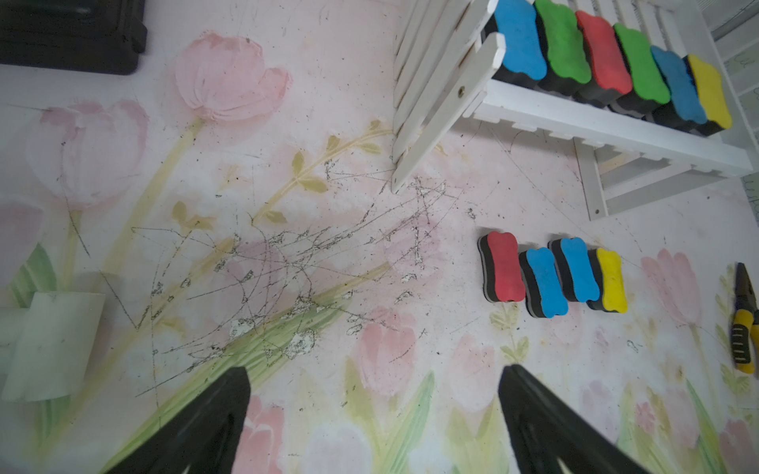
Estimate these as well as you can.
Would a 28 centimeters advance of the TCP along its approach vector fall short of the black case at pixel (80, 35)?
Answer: No.
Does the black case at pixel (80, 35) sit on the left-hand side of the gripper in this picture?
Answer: Yes.
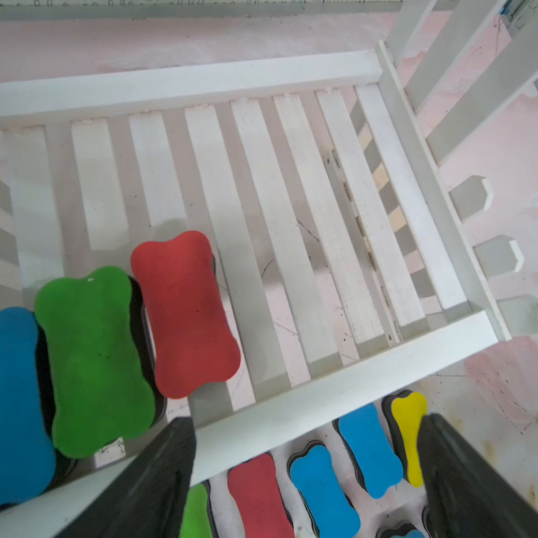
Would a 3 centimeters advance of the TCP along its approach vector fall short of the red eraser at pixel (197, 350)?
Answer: Yes.
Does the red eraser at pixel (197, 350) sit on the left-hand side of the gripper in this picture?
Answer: Yes.
